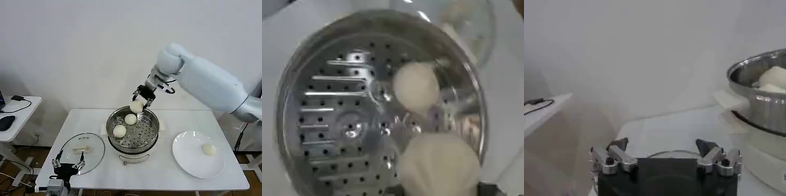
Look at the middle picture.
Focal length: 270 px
<question>Depth of the round white bun at (415,86) from the viewer in millimeters? Answer in JSON.</question>
<answer>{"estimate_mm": 365}</answer>
<question>Would the round white bun at (415,86) go between two walls 28mm apart? Answer in JSON.</question>
<answer>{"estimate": false}</answer>
<question>Depth estimate for the perforated tray at (340,128), please. Measure in millimeters. Answer in JSON.</question>
<answer>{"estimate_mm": 393}</answer>
<question>Distance from the perforated tray at (340,128) to the round white bun at (415,86) in millimeters? Answer in JSON.</question>
<answer>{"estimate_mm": 129}</answer>
